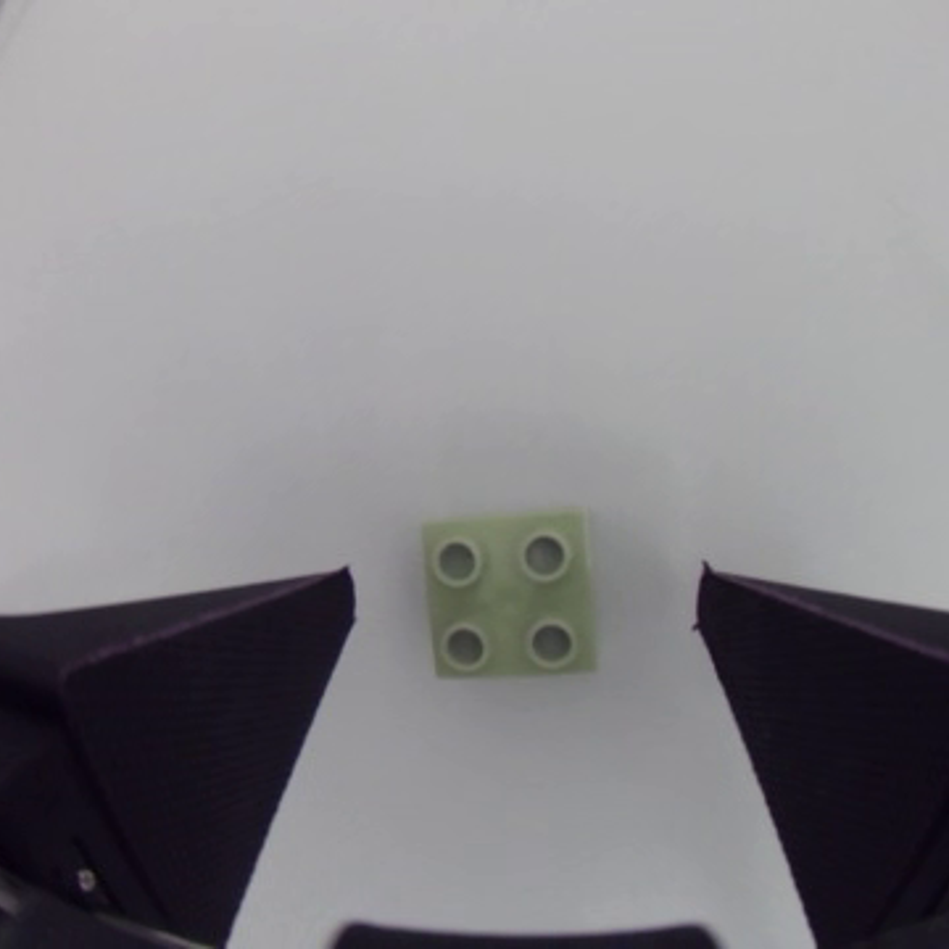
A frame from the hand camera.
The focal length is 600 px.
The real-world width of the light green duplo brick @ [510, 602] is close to 2.9 cm.
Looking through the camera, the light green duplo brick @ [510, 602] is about 10.4 cm away.
